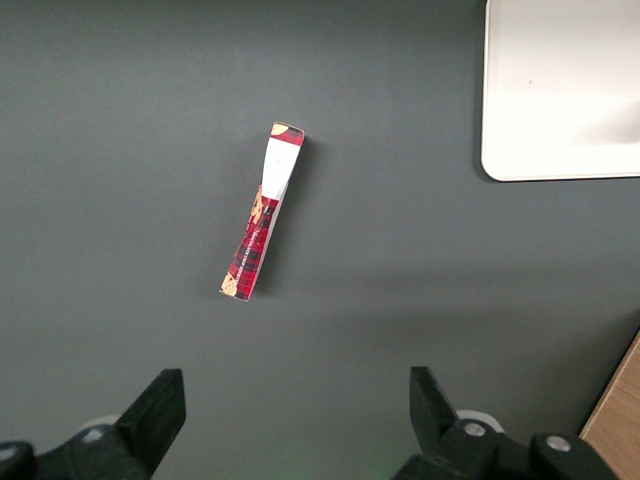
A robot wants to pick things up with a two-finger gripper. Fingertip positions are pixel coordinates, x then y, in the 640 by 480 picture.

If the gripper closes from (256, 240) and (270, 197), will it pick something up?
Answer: No

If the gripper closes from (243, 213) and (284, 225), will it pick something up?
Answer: Yes

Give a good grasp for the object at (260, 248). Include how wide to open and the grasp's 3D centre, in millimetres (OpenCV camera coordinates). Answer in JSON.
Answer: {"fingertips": [[244, 211], [282, 226]], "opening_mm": 55, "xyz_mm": [-80, -36, 529]}

